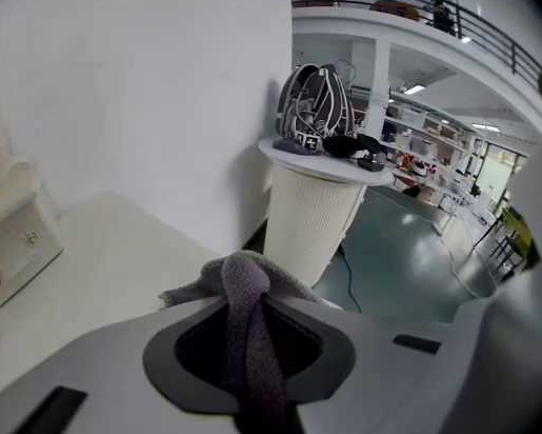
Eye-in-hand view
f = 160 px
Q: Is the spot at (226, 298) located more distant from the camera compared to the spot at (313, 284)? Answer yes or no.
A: no
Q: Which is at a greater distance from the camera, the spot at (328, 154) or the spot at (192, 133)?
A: Out of the spot at (328, 154) and the spot at (192, 133), the one further from the camera is the spot at (328, 154).
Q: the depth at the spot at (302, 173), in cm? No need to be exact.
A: The scene depth at the spot at (302, 173) is 52 centimeters.
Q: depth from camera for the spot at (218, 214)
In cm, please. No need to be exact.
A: Seen from the camera, the spot at (218, 214) lies at a depth of 66 centimeters.
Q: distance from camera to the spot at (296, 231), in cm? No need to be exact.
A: The camera is separated from the spot at (296, 231) by 67 centimeters.
